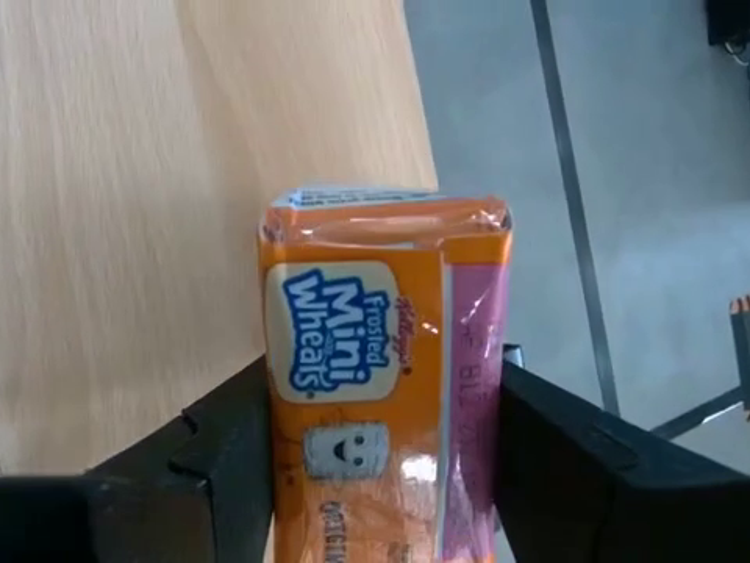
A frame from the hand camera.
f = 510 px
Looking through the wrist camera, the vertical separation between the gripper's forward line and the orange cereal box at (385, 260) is 3 cm up.
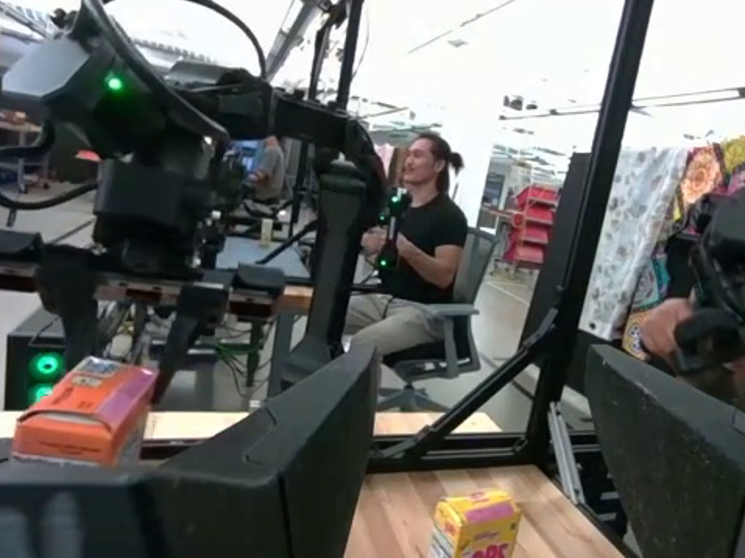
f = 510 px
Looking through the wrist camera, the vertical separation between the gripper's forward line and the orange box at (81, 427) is 9 cm down.
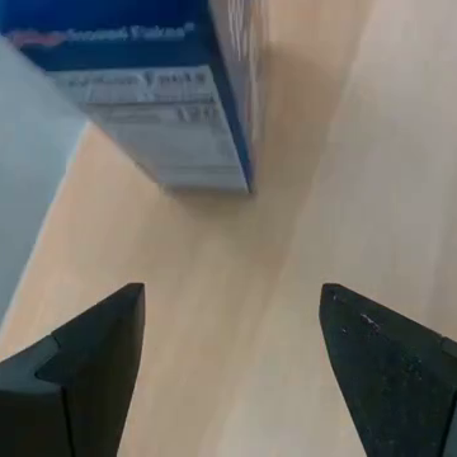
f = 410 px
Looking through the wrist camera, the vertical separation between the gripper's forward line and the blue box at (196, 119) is 5 cm up.
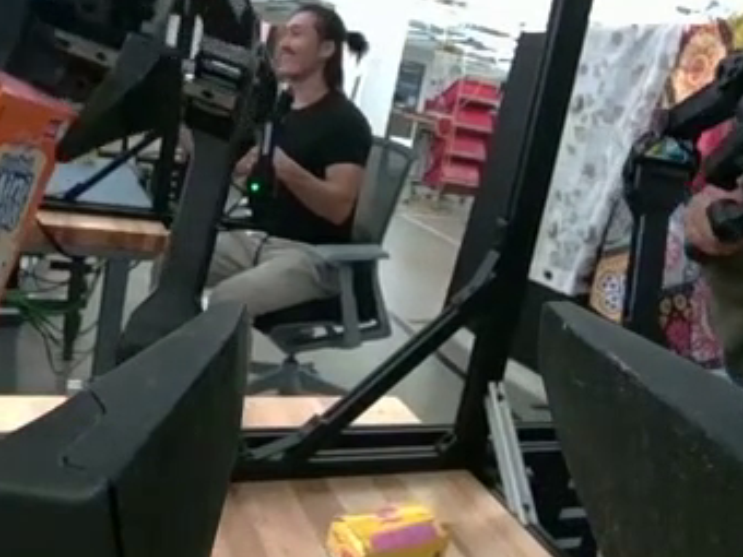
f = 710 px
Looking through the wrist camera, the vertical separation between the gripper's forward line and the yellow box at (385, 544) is 31 cm down.
